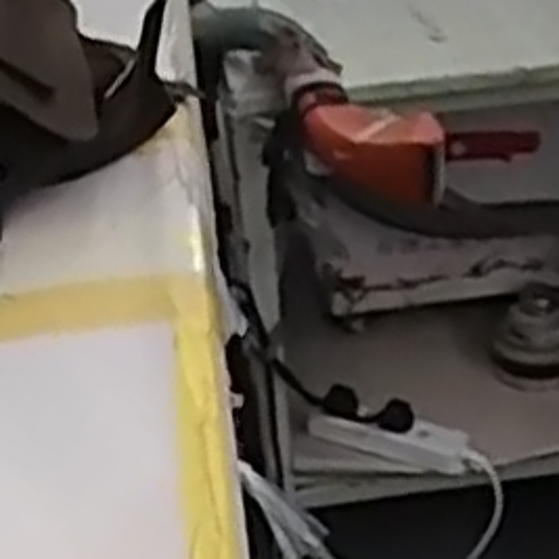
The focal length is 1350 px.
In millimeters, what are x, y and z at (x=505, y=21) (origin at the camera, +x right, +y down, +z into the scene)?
(209, -238, 1237)

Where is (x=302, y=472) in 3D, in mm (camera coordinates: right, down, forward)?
(24, 198, 1392)

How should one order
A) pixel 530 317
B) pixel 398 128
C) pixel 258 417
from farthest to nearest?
pixel 530 317 > pixel 258 417 > pixel 398 128

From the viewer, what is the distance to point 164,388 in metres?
0.61

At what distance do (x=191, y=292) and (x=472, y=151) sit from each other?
0.81m

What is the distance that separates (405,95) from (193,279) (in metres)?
0.49

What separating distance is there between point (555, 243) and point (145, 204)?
83.0cm

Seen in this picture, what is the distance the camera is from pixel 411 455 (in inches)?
55.47

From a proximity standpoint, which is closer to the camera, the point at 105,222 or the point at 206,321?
the point at 206,321

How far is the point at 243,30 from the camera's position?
112.4 centimetres

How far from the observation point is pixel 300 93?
1.01 meters

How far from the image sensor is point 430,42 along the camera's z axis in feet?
4.03

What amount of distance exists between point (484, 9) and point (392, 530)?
555 mm

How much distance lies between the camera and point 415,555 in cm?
143.6

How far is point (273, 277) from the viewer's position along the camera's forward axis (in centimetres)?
123.0

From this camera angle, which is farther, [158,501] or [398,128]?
[398,128]

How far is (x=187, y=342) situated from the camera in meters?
0.64

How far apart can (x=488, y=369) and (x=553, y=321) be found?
0.10 m

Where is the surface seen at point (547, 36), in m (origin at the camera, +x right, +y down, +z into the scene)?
(0.241, -0.218, 1.204)

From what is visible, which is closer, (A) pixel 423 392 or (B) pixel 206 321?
(B) pixel 206 321

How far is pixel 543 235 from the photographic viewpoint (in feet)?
4.81

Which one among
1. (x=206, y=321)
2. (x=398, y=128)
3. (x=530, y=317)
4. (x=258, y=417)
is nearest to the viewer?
(x=206, y=321)

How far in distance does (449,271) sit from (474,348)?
10.1 cm
